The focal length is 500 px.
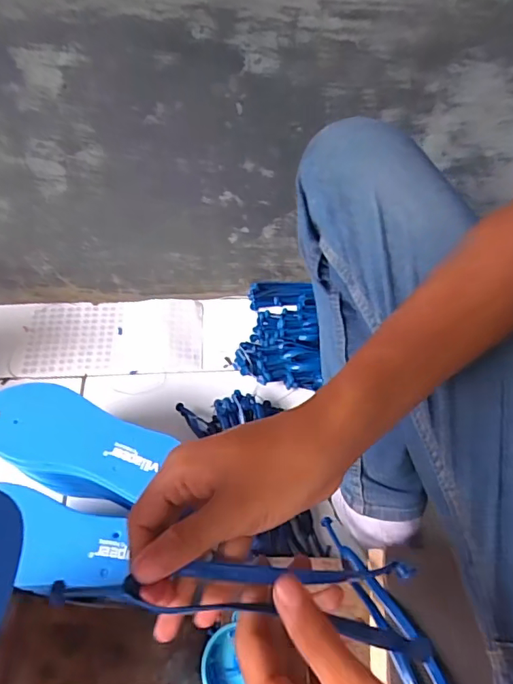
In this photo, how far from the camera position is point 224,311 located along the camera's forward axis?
0.786 metres

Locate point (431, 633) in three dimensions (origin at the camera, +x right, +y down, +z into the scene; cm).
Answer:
(15.6, 26.2, 44.6)

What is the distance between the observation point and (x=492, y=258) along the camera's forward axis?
1.067ft

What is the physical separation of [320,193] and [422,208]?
83mm

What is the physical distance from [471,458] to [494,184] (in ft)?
1.325

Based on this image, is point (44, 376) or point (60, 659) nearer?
point (60, 659)

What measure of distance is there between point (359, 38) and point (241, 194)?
0.706 feet

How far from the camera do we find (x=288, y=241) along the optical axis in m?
0.704

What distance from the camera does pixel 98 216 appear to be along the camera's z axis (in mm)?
655

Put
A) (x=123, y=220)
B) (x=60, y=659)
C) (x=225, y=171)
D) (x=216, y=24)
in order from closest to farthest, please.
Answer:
1. (x=60, y=659)
2. (x=216, y=24)
3. (x=225, y=171)
4. (x=123, y=220)

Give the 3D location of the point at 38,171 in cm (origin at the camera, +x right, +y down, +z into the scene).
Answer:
(-26.5, -20.5, 59.5)

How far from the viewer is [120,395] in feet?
2.335

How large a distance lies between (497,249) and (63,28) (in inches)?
17.07

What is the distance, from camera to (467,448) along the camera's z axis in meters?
0.376

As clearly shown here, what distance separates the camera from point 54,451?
52.0 centimetres

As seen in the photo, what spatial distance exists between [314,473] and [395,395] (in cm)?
6.8

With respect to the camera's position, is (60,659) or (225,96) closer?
(60,659)

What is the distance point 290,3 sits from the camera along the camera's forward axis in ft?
1.495

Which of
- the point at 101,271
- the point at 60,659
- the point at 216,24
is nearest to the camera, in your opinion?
the point at 60,659

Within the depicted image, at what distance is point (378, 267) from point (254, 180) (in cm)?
27.9

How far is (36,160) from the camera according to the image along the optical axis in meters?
0.581

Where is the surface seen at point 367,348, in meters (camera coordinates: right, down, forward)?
(0.065, 0.004, 0.297)

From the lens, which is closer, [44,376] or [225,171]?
[225,171]
